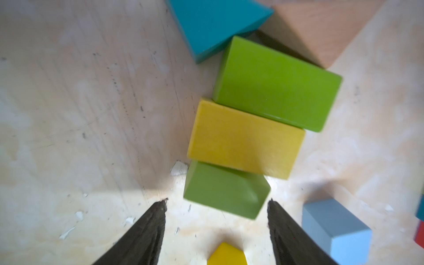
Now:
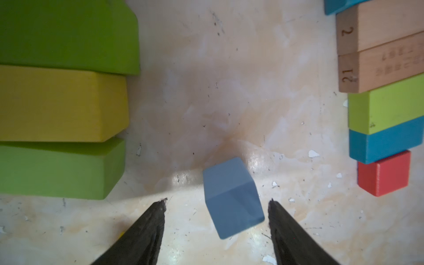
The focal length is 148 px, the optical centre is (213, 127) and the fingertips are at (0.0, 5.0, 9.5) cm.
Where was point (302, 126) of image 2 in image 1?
[389, 184]
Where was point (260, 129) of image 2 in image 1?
[357, 180]
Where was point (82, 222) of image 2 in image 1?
[195, 227]
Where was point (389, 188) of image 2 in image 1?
out of view
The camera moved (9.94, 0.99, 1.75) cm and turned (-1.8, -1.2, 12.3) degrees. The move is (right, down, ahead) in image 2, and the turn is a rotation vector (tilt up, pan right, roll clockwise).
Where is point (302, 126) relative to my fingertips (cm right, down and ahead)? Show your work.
Match in image 1: (389, 184)
Lens distortion: small
With the camera's turn undone = (389, 184) rotated by (1.8, 1.2, -12.3) degrees = (403, 141)
Shift in x = 403 − 302 = 101 px
Pixels from centre = 403 − 213 = 190 px
Depth = (focal length × move right − pixels from centre × move ahead) ÷ shift = (148 × 9.94 − 190 × 1.75) ÷ 101 = (1471.12 − 332.5) ÷ 101 = 1138.62 ÷ 101 = 11.3 cm
Right of the camera = (x − centre x) × depth ÷ focal length = (302 − 213) × 11.3 ÷ 148 = 6.8 cm
Down from the camera = (y − centre y) × depth ÷ focal length = (126 − 127) × 11.3 ÷ 148 = -0.1 cm
Offset = (right, down, depth) − fingertips = (6.8, -0.1, 11.3) − (0.0, 5.0, 9.5) = (6.8, -5.1, 1.8) cm
Between the fingers? no
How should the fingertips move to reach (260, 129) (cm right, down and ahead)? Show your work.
Match in image 1: (357, 180)
Lens distortion: small
With the camera's turn undone = (357, 180) rotated by (1.8, 1.2, -12.3) degrees = (370, 143)
Shift in x = 370 − 260 = 110 px
Pixels from centre = 370 − 213 = 157 px
Depth = (focal length × move right − pixels from centre × move ahead) ÷ shift = (148 × 9.94 − 157 × 1.75) ÷ 110 = (1471.12 − 274.75) ÷ 110 = 1196.37 ÷ 110 = 10.9 cm
Right of the camera = (x − centre x) × depth ÷ focal length = (260 − 213) × 10.9 ÷ 148 = 3.5 cm
Down from the camera = (y − centre y) × depth ÷ focal length = (129 − 127) × 10.9 ÷ 148 = 0.1 cm
Offset = (right, down, depth) − fingertips = (3.5, 0.1, 10.9) − (0.0, 5.0, 9.5) = (3.5, -4.9, 1.4) cm
Between the fingers? no
